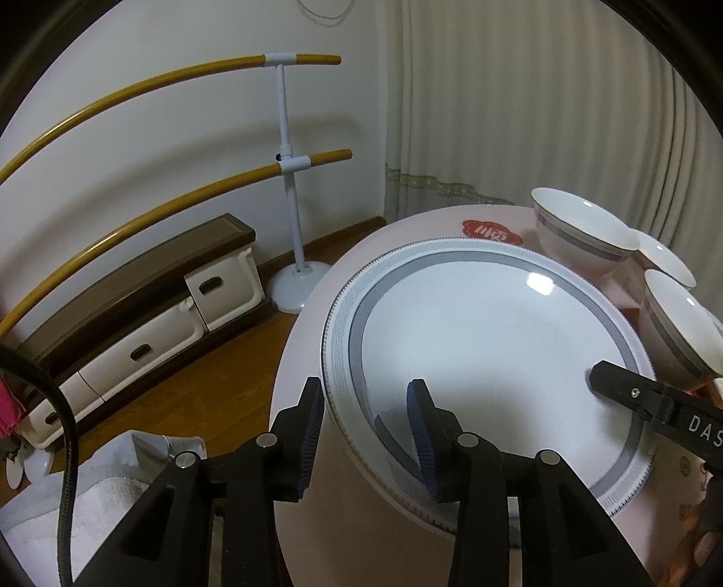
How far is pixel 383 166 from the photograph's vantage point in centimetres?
187.0

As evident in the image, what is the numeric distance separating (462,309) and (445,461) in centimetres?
12.2

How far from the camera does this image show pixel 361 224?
202.9 cm

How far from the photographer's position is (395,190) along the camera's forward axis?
1.860 m

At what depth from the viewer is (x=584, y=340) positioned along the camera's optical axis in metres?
0.153

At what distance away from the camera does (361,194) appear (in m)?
1.886

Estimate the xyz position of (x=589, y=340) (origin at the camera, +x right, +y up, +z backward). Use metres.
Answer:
(0.158, -0.034, -0.152)

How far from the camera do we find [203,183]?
3.789 ft

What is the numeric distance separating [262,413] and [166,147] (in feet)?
3.952

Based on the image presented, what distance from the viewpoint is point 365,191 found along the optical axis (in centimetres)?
188.9

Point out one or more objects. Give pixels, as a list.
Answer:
- plate (488, 343)
- curtain (520, 100)
- low cabinet (149, 325)

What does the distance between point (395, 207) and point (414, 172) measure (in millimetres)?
368

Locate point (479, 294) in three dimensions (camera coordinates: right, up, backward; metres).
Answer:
(0.079, -0.002, -0.181)

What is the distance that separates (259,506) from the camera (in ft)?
0.159
